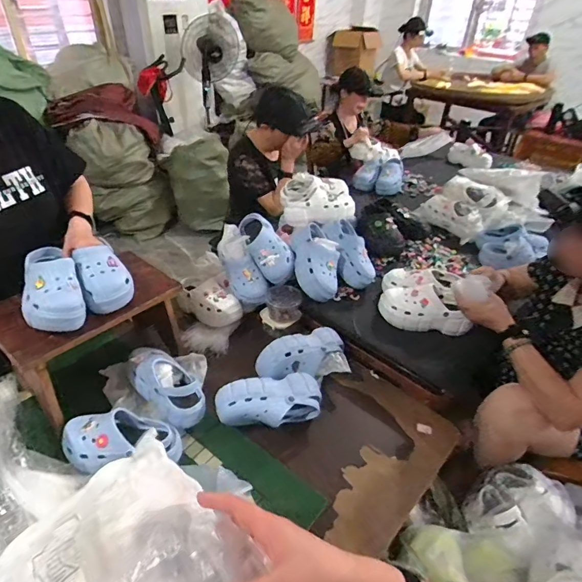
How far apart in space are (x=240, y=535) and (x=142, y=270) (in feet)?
2.814

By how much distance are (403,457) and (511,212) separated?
4.384 ft

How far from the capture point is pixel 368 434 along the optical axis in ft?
3.422

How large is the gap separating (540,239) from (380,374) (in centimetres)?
97.5

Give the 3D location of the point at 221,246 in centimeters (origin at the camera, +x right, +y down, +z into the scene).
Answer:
(-24.2, -15.3, 137.9)

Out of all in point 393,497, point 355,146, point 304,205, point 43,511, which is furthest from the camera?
point 355,146

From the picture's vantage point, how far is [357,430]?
104.8 centimetres

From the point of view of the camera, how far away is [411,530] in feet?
3.125

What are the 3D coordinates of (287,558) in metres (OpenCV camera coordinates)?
(-0.003, 0.238, 0.363)

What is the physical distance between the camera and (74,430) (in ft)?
2.948

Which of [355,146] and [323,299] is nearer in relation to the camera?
[323,299]

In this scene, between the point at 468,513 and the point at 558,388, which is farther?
the point at 468,513

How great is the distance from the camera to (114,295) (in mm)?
933

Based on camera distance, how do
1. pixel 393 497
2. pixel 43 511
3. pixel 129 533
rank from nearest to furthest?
pixel 129 533 < pixel 43 511 < pixel 393 497

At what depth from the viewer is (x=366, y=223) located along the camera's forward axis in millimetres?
1661

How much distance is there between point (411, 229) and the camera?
1.744 metres

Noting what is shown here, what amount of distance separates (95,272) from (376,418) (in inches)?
31.48

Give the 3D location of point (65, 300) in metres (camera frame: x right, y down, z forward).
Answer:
(-0.490, 0.019, 0.860)

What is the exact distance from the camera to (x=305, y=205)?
58.87 inches

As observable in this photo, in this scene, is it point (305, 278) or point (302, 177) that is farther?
point (302, 177)

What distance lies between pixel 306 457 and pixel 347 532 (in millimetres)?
176

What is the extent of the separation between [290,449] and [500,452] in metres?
0.601

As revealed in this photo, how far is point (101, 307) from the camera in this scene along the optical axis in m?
0.925
